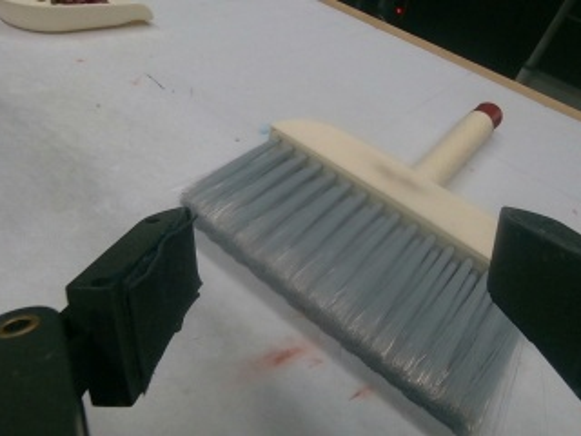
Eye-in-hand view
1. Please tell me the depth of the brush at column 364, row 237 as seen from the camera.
~17.8 centimeters
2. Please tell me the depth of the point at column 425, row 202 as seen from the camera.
~18.8 centimeters
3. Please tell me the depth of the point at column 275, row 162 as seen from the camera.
~20.1 centimeters
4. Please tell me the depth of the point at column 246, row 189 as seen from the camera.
~18.6 centimeters
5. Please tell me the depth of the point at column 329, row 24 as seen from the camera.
~42.4 centimeters
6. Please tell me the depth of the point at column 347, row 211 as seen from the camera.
~18.6 centimeters
